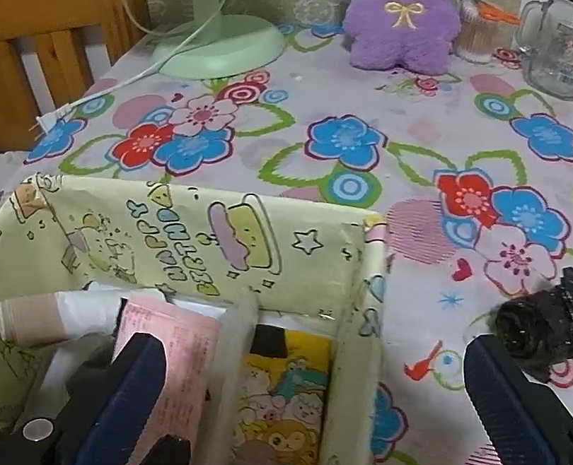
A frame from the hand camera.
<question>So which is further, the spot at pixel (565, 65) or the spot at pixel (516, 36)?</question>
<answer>The spot at pixel (516, 36).</answer>
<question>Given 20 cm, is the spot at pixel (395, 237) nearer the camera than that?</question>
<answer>No.</answer>
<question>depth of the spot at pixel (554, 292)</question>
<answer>Approx. 23 cm.</answer>
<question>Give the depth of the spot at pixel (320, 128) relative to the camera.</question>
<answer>Approx. 40 cm.</answer>
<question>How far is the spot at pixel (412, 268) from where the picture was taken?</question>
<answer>Approx. 29 cm.</answer>
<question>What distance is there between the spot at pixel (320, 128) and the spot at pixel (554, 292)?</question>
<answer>Approx. 25 cm.</answer>
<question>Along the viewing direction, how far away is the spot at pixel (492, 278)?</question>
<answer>Approx. 27 cm.</answer>
